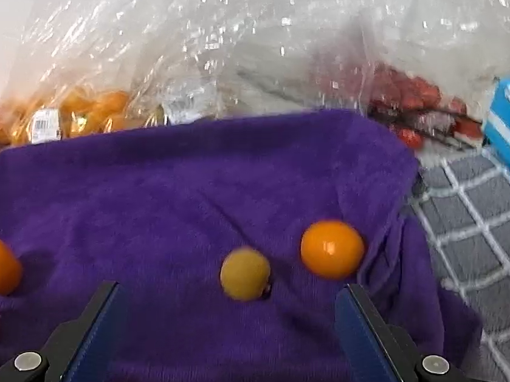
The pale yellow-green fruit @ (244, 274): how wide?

2.6 centimeters

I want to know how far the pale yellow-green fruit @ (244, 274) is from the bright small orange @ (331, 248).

4.8 centimeters

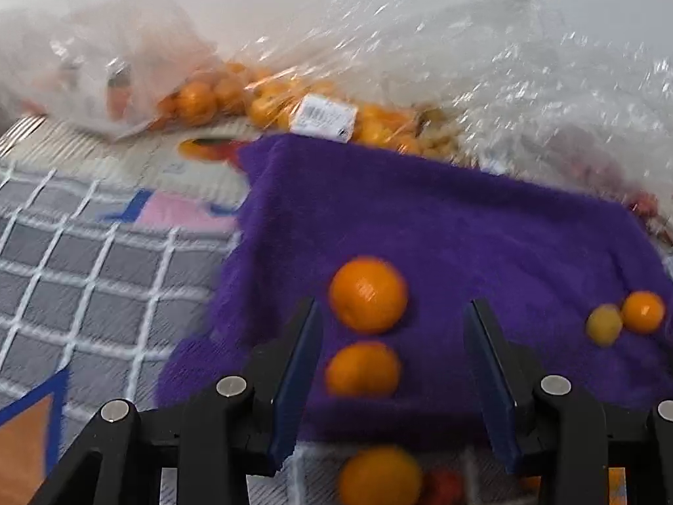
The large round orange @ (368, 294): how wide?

4.1 centimeters

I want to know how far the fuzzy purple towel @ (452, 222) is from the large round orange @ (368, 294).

13.3 centimeters

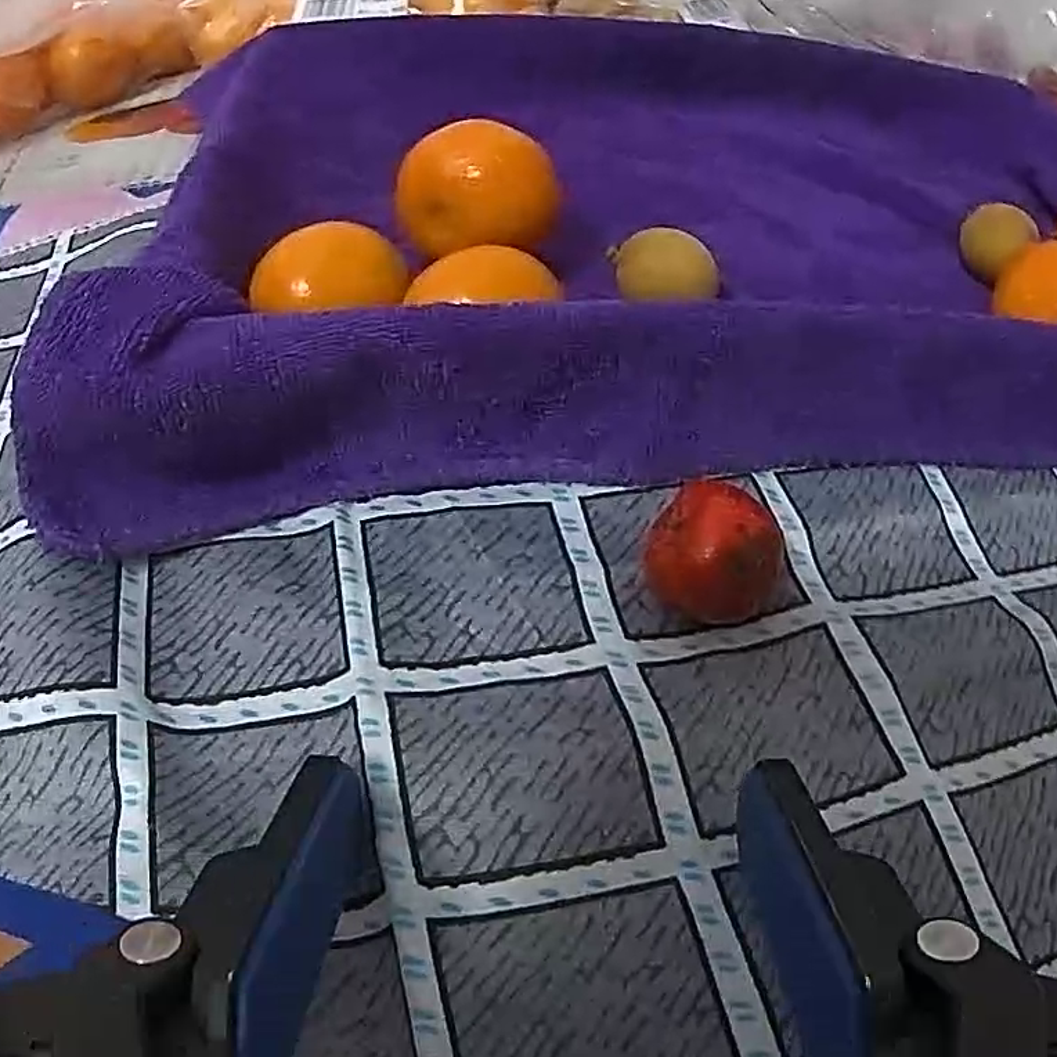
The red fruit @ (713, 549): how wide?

2.4 centimeters

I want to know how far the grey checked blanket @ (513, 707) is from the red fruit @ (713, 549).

4.1 centimeters

